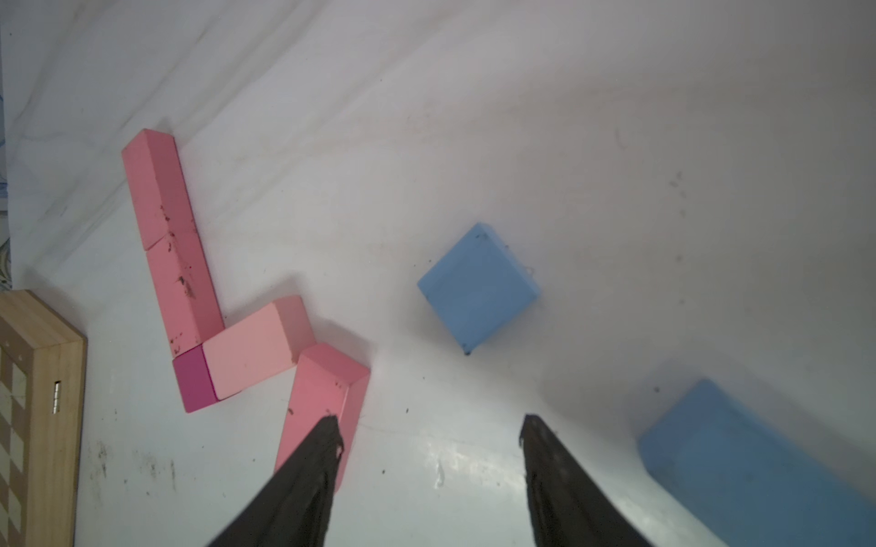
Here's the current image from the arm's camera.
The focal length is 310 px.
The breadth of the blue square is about 0.032 metres.
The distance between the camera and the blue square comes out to 0.101 metres.
